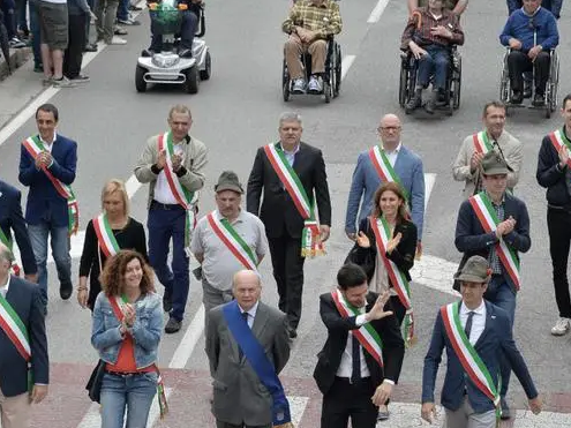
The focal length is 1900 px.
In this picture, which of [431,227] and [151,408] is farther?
[431,227]

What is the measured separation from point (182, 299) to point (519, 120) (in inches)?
278

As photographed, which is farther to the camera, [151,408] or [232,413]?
[151,408]

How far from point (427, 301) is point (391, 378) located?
4.67 metres

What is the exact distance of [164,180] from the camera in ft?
52.0

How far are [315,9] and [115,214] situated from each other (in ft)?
27.8

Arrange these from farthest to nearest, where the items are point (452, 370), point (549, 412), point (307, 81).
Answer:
point (307, 81) > point (549, 412) > point (452, 370)

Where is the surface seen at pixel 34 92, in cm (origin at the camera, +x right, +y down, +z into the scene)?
(-306, -147, 2325)

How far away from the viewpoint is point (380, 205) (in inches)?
557

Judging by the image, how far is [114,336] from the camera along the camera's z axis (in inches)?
492

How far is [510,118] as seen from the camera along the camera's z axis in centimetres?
2201

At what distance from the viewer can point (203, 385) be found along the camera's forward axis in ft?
49.5

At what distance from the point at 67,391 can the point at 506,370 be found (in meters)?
3.93

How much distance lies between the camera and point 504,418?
14536 mm

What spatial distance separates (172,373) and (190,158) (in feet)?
5.94

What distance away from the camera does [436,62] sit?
21883mm

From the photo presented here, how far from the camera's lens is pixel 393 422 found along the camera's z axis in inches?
569

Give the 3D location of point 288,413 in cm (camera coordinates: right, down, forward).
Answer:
(2, 130, 1239)

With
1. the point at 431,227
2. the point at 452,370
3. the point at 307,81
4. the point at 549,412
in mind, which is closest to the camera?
the point at 452,370

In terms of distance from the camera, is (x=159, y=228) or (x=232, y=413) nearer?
(x=232, y=413)

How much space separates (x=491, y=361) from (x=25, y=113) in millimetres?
11227

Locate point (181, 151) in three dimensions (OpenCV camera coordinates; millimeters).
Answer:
(-859, -515, 15791)

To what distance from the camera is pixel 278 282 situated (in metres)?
16.1
